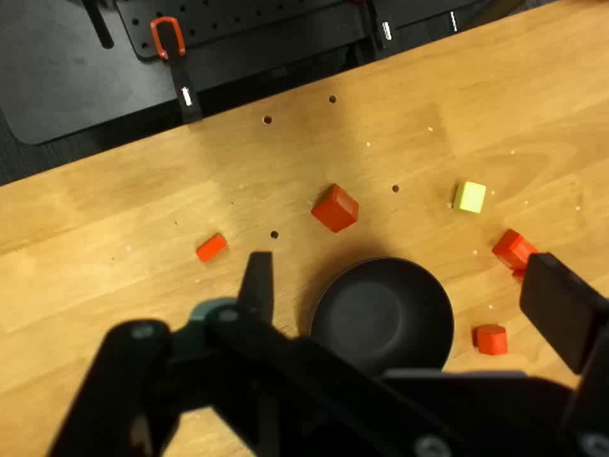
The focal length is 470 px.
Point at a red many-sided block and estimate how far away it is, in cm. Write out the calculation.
Position in the image: (490, 334)
Opposite edges: (476, 340), (507, 340)
Span in the image = 507 - 476 = 31 px
Actual span ≈ 3.7 cm
Depth = focal length * actual span / span in the image = 470 * 3.7 / 31 = 56.1 cm
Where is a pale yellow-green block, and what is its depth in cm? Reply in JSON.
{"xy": [471, 192], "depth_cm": 56.8}
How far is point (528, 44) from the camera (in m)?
0.59
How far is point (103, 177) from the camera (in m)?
0.50
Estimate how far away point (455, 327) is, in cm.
60.0
